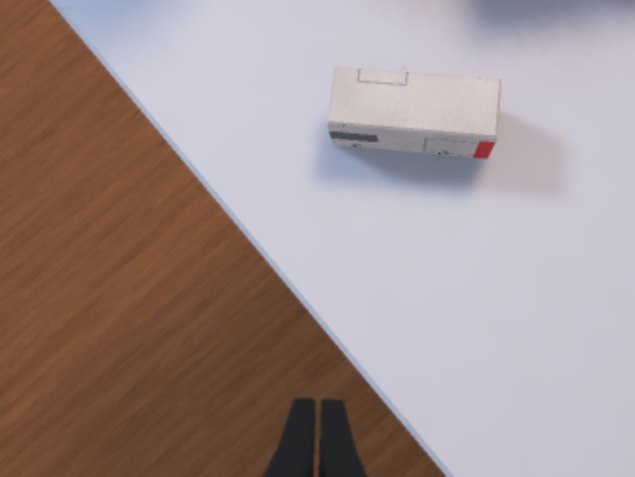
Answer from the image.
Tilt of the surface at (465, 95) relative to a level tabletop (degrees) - 0 degrees
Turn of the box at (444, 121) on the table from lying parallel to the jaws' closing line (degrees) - 5 degrees
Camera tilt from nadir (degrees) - 11 degrees
